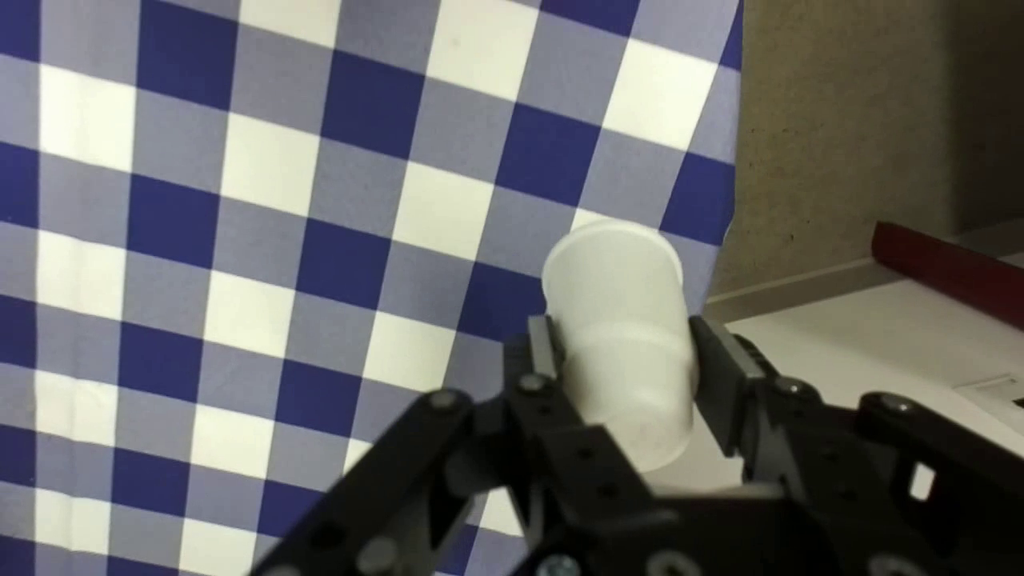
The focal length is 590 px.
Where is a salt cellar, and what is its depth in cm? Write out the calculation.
Position in the image: (624, 308)
Opposite edges: (562, 355), (690, 334)
Apparent size = √((690 - 562)² + (355 - 334)²) = 130 px
Actual size ≈ 3.4 cm
Distance from the camera = focal length × actual size / apparent size = 590 × 3.4 / 130 = 15.4 cm
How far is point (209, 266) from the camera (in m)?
0.30
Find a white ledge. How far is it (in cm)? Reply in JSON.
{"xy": [848, 344], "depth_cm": 87.5}
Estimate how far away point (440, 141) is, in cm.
28.1
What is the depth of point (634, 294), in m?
0.15
